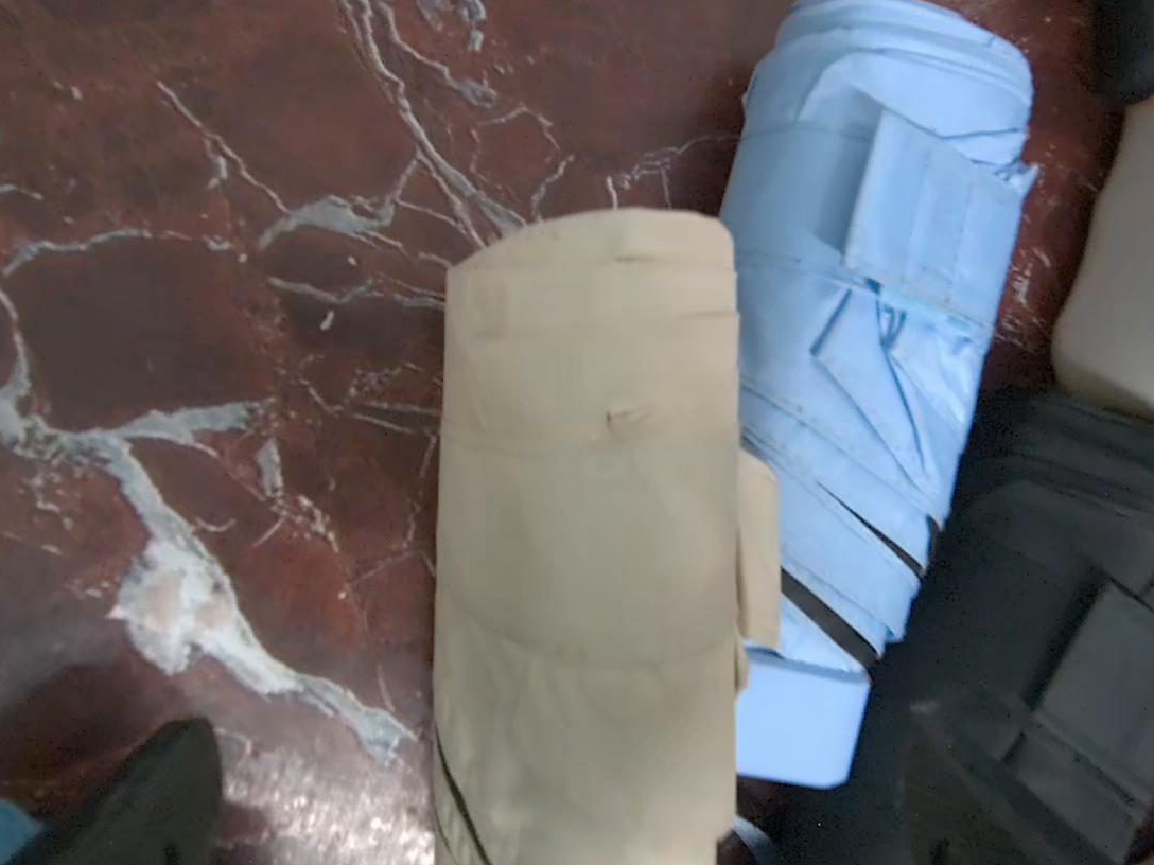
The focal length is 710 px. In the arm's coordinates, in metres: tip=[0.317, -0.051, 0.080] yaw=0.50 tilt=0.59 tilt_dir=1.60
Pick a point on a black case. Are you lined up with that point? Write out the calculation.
Black case: at (1087, 582)
Spot straight below the gripper: (529, 707)
Offset right in the picture ≈ 0.124 m
Offset up in the picture ≈ 0.005 m
Picture right, in the arm's axes = (cos(yaw), sin(yaw)) = (cos(0.50), sin(0.50)) = (0.878, 0.479)
Picture up, in the arm's axes = (-sin(yaw), cos(yaw)) = (-0.479, 0.878)
Move = offset right × picture right + offset up × picture up = 0.124 × (0.878, 0.479) + 0.005 × (-0.479, 0.878) = (0.106, 0.064) m
Target = tip + move = (0.317, -0.051) + (0.106, 0.064) = (0.423, 0.013) m
Length of the move = √(0.106² + 0.064²) = 0.124 m
Lined up (within 0.02 m)? 0.124 ≥ 0.02, so no
